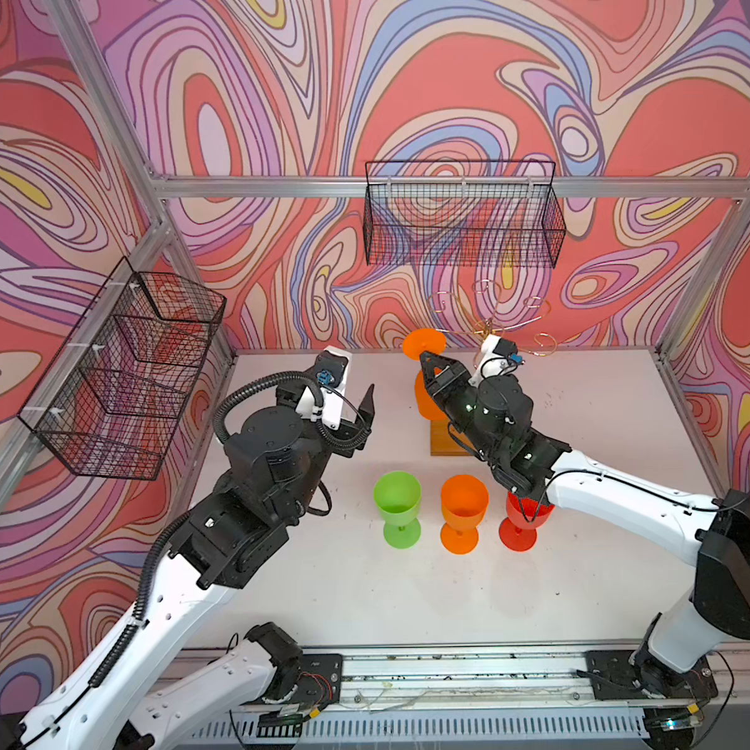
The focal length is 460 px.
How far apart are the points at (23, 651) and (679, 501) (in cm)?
85.8
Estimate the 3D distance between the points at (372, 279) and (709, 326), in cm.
82.5
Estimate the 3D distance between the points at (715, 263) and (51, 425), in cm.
131.6
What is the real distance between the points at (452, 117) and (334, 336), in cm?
60.4
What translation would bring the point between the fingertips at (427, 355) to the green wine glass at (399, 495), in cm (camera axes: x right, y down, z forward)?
-5.0, 24.7, 9.0
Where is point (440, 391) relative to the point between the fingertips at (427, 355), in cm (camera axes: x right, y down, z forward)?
1.9, 5.9, -9.1
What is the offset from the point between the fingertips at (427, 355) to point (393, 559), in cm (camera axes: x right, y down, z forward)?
-6.5, 38.1, 13.5
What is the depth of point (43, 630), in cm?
65.8
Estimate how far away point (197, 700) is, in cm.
52.0
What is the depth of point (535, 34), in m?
0.777
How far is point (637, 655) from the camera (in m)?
0.672
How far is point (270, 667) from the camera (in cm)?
61.8
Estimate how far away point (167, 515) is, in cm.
97.8
